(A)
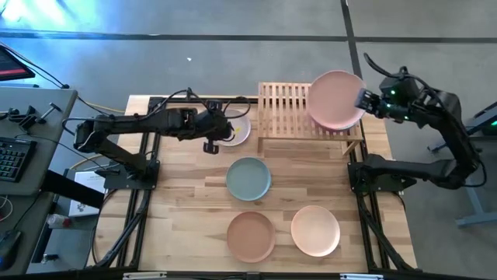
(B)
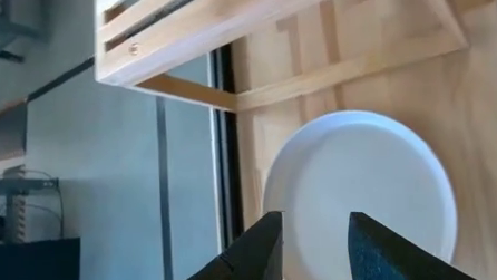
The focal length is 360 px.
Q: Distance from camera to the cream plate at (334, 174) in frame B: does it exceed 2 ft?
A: Nope
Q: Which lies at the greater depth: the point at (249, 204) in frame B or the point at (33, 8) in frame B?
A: The point at (33, 8) in frame B
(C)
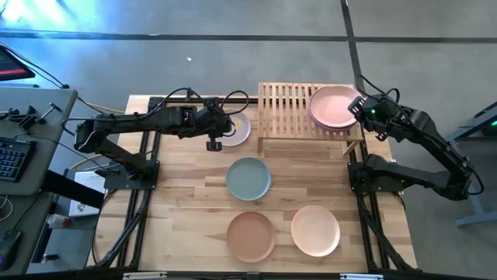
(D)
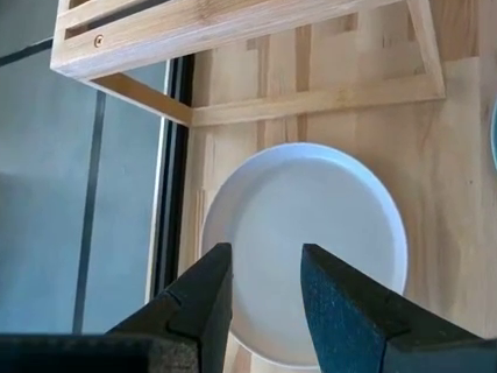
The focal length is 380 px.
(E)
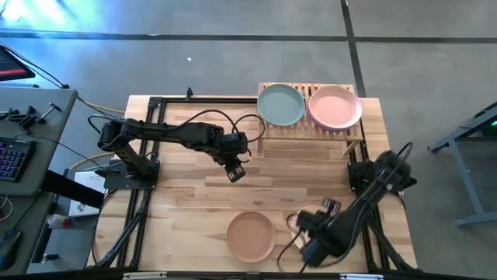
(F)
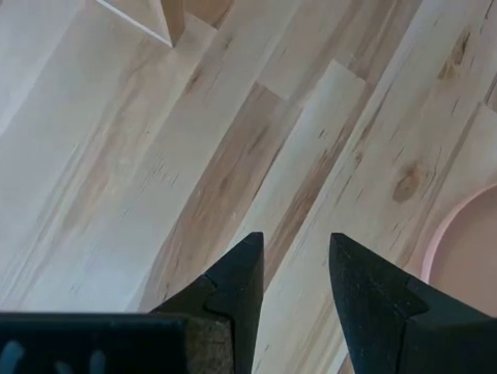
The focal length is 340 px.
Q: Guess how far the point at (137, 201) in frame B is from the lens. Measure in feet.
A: 6.9 ft
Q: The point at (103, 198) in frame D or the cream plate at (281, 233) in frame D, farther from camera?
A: The point at (103, 198) in frame D
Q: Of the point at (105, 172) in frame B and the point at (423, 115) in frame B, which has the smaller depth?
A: The point at (423, 115) in frame B
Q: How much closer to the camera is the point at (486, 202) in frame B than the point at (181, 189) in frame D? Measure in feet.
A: 0.5 ft
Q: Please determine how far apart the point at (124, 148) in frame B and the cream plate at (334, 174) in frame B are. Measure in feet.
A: 6.8 ft
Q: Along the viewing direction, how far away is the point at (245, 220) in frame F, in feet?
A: 0.9 ft
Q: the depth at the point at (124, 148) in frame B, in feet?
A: 7.3 ft
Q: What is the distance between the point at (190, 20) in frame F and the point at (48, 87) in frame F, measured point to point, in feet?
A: 0.4 ft
